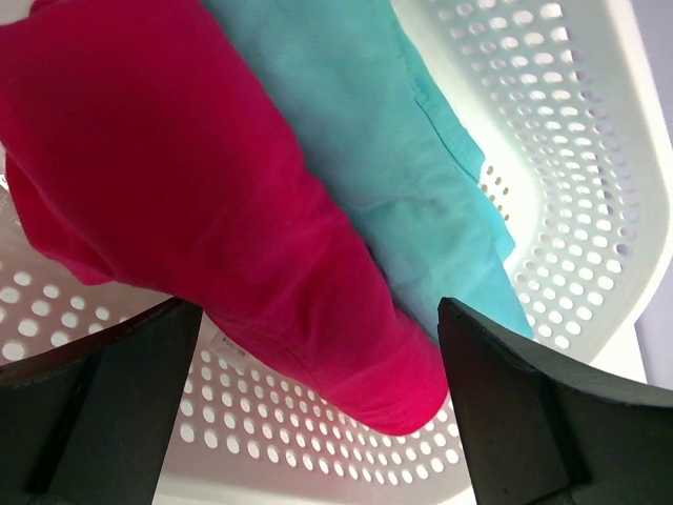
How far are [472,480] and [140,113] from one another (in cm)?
13.1

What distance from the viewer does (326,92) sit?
150mm

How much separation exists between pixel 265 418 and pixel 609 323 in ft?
0.711

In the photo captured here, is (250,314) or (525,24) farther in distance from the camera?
(525,24)

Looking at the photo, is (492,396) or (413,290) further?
(413,290)

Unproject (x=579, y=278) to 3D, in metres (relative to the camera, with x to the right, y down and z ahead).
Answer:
(0.162, 0.015, 0.269)

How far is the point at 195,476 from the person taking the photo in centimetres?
15.6

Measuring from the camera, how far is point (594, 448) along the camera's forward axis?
0.198ft

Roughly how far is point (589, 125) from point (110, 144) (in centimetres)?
20.9

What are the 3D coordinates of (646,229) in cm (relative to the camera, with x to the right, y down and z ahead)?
(17.8, -1.5, 23.3)

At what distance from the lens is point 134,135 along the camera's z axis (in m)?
0.105

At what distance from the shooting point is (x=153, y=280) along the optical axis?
0.129 m

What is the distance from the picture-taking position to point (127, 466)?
0.099 m

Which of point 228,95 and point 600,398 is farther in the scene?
point 228,95

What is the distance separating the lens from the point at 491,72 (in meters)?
0.205

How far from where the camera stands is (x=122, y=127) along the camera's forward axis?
0.339 feet

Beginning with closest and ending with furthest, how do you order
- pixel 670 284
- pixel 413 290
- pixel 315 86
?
pixel 315 86, pixel 413 290, pixel 670 284

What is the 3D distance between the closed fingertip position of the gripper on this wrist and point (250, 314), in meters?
0.025

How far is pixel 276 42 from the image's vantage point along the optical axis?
13.8cm

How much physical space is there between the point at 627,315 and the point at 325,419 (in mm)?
196

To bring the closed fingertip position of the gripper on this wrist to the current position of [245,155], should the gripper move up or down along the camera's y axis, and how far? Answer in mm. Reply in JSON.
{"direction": "up", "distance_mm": 47}

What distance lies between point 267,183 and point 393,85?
0.224 feet

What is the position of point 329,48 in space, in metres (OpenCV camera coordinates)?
(-0.002, -0.072, 0.144)

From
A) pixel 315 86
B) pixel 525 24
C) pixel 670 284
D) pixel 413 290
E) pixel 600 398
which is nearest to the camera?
pixel 600 398

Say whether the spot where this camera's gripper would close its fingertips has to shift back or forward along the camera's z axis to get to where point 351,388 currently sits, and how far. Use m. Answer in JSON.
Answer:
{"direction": "forward", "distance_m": 0.047}

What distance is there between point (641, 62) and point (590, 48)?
0.020 meters

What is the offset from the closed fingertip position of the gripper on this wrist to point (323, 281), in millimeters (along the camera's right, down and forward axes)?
(1, -7, 20)
